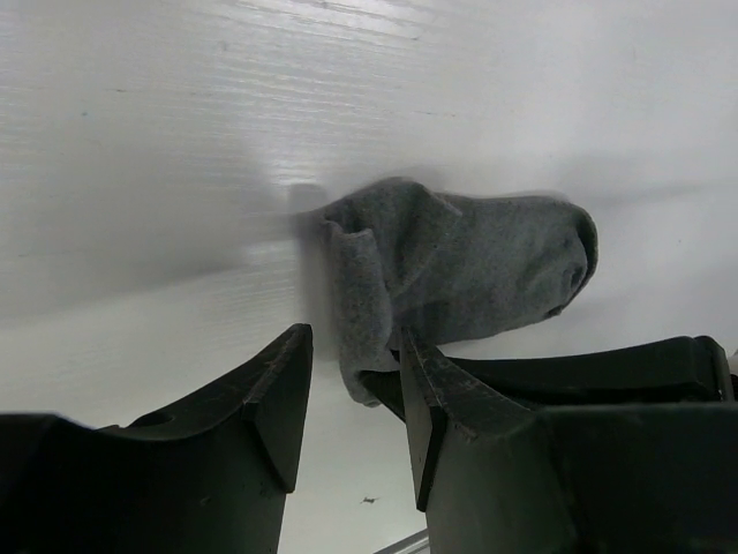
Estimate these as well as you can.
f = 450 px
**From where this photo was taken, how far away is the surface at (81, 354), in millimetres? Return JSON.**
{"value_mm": 155}

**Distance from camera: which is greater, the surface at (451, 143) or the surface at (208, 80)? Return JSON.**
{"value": "surface at (451, 143)"}

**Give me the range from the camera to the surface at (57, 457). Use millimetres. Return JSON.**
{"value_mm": 36}

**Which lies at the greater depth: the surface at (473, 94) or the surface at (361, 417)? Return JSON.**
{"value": "surface at (361, 417)"}

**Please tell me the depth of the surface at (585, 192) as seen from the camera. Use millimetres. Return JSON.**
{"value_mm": 248}

